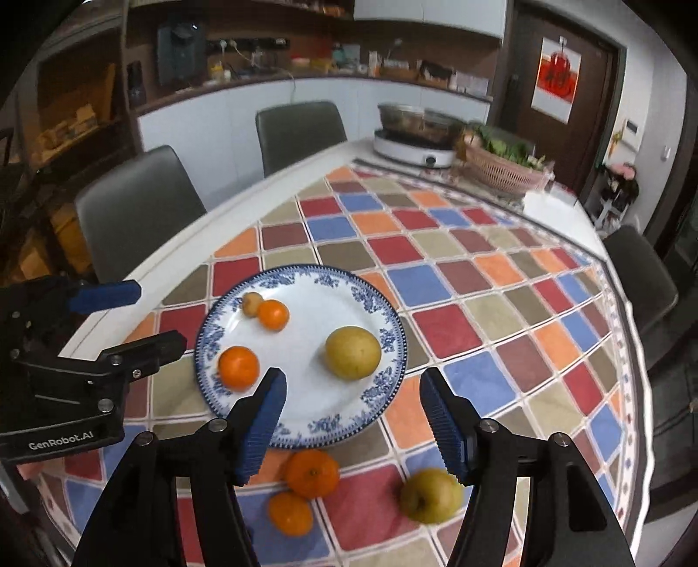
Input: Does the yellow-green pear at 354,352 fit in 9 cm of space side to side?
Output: Yes
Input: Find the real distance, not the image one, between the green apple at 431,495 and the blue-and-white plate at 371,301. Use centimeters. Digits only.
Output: 20.9
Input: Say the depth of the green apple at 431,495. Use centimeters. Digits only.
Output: 14.4
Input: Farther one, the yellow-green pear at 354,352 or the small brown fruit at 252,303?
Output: small brown fruit
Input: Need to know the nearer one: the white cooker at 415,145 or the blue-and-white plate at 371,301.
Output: blue-and-white plate
